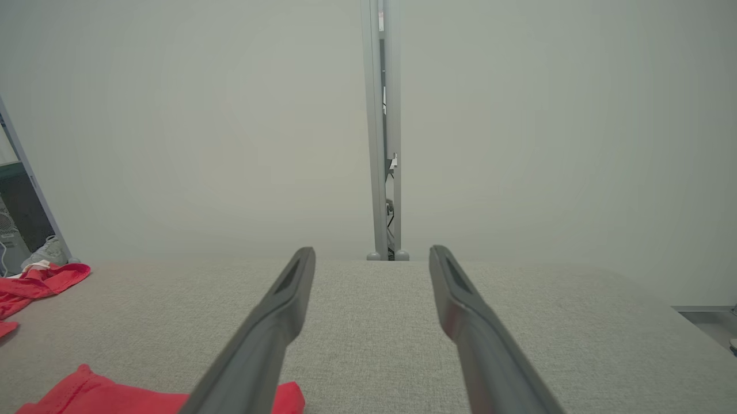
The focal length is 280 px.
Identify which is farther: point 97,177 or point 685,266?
point 97,177

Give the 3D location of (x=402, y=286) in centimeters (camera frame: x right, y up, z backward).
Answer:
(4.5, -7.7, -37.8)

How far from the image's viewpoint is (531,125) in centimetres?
61.3

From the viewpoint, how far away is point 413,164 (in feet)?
2.239

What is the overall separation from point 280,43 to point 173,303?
0.569m

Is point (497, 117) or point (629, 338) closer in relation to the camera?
point (629, 338)

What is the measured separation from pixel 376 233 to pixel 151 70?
2.199 feet

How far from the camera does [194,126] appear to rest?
2.288ft

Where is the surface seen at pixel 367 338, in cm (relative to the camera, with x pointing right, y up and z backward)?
(-0.1, -11.0, -28.5)

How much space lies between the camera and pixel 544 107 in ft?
1.960

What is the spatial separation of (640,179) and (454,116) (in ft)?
1.420

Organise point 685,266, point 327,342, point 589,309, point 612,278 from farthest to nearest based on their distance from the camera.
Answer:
point 685,266
point 612,278
point 589,309
point 327,342

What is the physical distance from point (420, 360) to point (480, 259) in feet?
1.737

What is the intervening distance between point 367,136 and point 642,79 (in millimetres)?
574

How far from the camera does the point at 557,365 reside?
255 mm

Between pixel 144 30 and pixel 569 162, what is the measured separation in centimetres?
101.4

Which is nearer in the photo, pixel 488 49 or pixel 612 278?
pixel 612 278

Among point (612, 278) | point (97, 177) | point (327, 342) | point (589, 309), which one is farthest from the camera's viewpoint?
point (97, 177)

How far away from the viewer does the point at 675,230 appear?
2.063 ft

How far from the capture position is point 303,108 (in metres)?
0.661

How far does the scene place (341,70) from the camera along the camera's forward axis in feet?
2.059

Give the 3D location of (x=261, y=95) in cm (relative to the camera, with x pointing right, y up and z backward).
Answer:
(-24.9, 31.0, -66.0)

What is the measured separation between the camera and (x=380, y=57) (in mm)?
628
